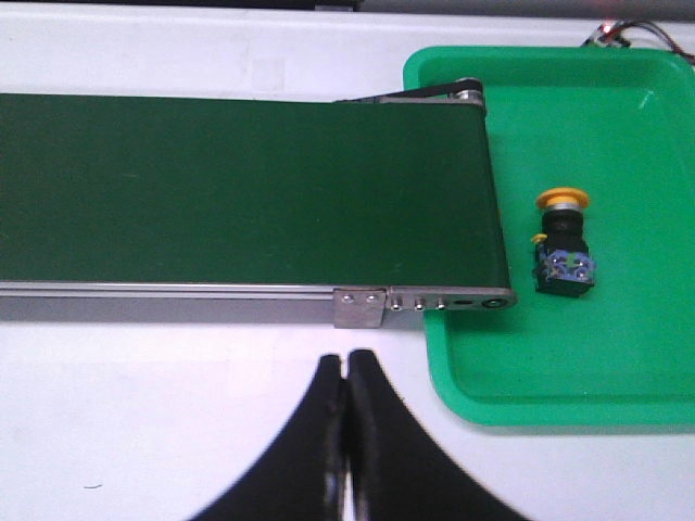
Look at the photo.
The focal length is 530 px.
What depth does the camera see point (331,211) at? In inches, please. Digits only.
14.0
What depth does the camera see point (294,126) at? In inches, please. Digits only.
15.2
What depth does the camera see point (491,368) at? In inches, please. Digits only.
14.7
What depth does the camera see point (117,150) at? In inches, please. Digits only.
14.6
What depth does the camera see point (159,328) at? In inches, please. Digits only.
15.0
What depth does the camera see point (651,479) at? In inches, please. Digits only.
13.3
